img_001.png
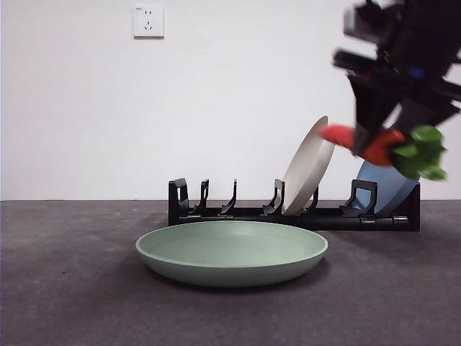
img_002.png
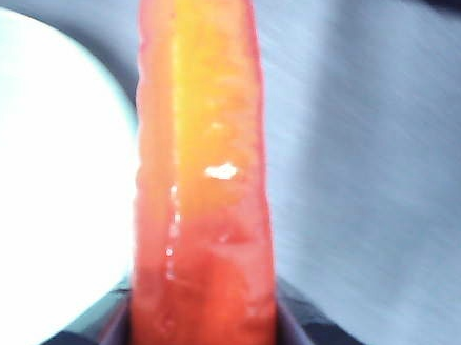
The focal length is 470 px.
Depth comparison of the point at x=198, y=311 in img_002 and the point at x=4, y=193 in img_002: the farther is the point at x=4, y=193 in img_002.
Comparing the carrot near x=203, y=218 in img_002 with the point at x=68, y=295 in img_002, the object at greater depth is the point at x=68, y=295 in img_002.
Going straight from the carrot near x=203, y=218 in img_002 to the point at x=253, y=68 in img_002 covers 0.038 metres.
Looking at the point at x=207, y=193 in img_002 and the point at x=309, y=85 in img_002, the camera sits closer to the point at x=207, y=193 in img_002.
